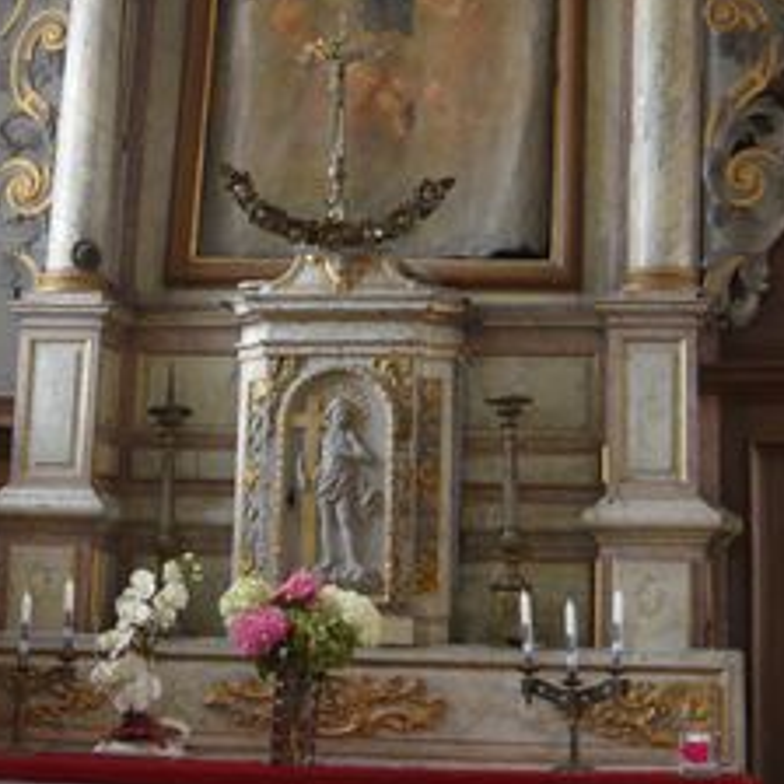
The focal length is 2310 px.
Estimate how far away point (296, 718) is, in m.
7.062
